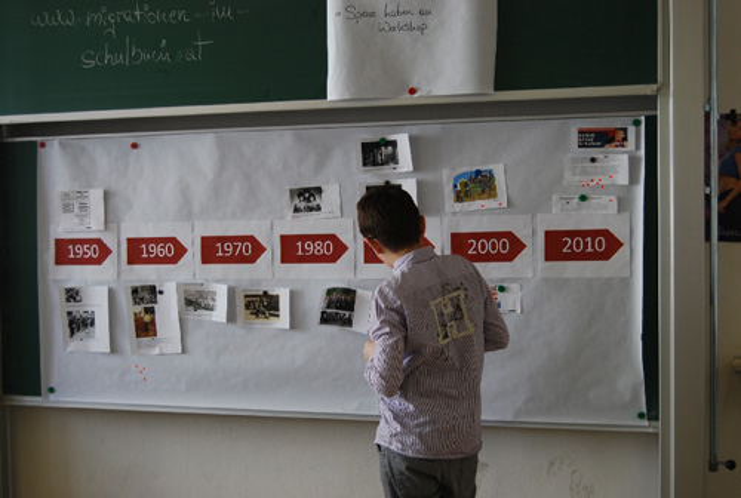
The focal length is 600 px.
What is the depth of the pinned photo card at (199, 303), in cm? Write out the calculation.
Edges: (178, 303), (228, 303)
Real size ~ 18.2 cm
Apparent size = 228 - 178 = 50 px
Depth = focal length * real size / apparent size = 600 * 18.2 / 50 = 218.4 cm
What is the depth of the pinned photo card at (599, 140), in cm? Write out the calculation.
Edges: (570, 138), (636, 138)
Real size ~ 21.2 cm
Apparent size = 636 - 570 = 66 px
Depth = focal length * real size / apparent size = 600 * 21.2 / 66 = 192.7 cm
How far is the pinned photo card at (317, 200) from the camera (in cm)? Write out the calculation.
Edges: (287, 201), (341, 200)
Real size ~ 18.8 cm
Apparent size = sqrt((341 - 287)**2 + (201 - 200)**2) = 54 px
Depth = focal length * real size / apparent size = 600 * 18.8 / 54 = 208.9 cm
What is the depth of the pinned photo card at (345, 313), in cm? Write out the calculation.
Edges: (321, 304), (370, 313)
Real size ~ 17.7 cm
Apparent size = sqrt((370 - 321)**2 + (313 - 304)**2) = 50 px
Depth = focal length * real size / apparent size = 600 * 17.7 / 50 = 212.4 cm
